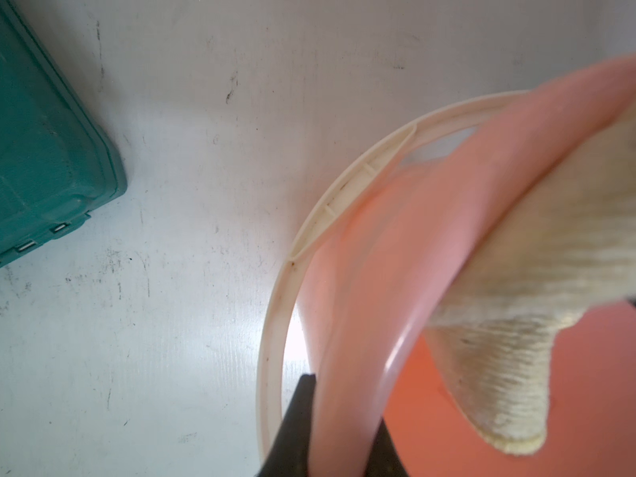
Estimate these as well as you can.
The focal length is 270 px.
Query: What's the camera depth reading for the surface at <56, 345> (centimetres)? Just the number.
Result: 23.7
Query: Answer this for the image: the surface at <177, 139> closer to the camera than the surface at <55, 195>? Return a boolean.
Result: False
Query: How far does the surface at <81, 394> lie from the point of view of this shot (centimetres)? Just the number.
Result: 24.7
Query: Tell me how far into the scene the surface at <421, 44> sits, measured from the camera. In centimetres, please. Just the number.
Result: 25.8
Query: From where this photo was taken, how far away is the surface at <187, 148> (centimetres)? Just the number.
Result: 23.3
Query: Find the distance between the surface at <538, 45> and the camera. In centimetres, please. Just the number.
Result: 28.2
